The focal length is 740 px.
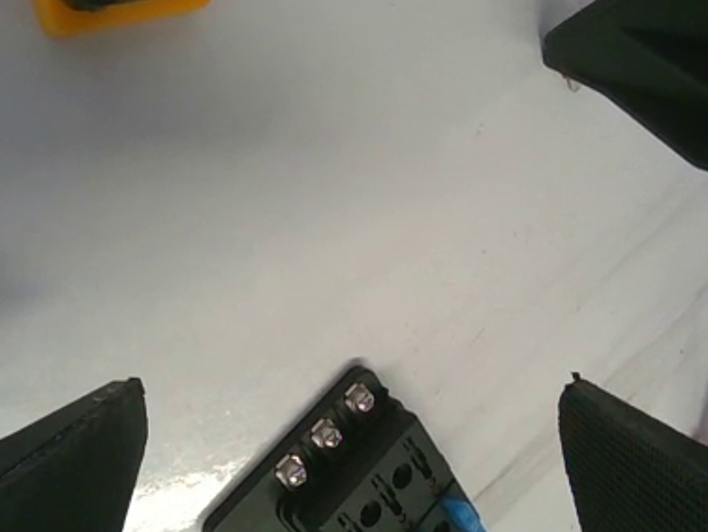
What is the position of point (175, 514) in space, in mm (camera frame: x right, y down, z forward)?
(-48, 66, 193)

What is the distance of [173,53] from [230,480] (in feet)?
0.372

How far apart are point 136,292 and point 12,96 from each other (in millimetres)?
52

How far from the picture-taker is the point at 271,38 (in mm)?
195

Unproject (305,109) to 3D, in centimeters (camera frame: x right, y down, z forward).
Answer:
(-1.3, -4.2, 20.3)

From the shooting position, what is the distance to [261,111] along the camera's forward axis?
19.5 centimetres

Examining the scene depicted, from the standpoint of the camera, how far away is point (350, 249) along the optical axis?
21.7 cm

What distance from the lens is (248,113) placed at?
19.3cm

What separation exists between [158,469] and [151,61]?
0.335ft

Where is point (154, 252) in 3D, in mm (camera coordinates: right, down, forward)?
(-49, -3, 182)

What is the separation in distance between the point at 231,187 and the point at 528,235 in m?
0.118

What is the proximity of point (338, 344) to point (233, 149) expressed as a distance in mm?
66

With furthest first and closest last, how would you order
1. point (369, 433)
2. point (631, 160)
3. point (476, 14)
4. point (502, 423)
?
point (631, 160)
point (502, 423)
point (476, 14)
point (369, 433)

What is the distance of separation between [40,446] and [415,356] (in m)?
0.148

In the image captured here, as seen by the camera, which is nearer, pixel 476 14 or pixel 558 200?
pixel 476 14

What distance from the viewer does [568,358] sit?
287mm

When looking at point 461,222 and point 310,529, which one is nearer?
point 310,529

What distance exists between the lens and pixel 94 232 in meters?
0.173

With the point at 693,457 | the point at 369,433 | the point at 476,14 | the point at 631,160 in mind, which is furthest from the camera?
the point at 631,160

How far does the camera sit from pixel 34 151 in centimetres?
16.3

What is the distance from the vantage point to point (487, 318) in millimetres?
256

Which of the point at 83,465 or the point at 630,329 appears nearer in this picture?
the point at 83,465

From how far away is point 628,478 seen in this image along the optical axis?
0.365 feet
